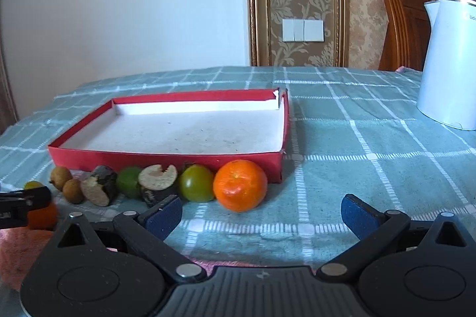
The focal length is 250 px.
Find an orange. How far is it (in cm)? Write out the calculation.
Location: (239, 183)
Edges: (213, 185), (267, 185)
Apparent size = 267 - 213 = 54 px
Physical size ~ 4.4 cm
Distance = focal length * physical size / apparent size = 250 * 4.4 / 54 = 20.4 cm
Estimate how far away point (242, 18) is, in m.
0.91
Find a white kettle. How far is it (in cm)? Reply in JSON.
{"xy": [456, 90], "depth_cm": 31.7}
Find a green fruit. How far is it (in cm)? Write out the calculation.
Location: (197, 178)
Edges: (196, 164), (196, 201)
Apparent size = 201 - 164 = 37 px
Physical size ~ 3.3 cm
Distance = focal length * physical size / apparent size = 250 * 3.3 / 37 = 22.3 cm
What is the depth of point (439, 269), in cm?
4.7
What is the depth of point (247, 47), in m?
0.90
